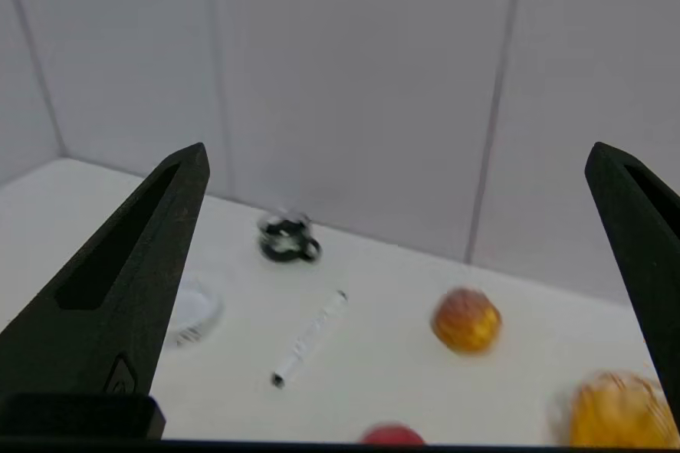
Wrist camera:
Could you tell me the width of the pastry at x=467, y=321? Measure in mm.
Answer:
approximately 76 mm
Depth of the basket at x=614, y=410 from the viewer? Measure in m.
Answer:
approximately 0.460 m
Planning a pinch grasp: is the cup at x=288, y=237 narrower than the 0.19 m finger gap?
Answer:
yes
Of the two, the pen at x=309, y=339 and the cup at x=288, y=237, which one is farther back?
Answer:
the cup
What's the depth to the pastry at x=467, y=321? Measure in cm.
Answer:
approximately 56.5 cm
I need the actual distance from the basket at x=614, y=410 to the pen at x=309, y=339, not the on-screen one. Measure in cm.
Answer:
approximately 32.4 cm
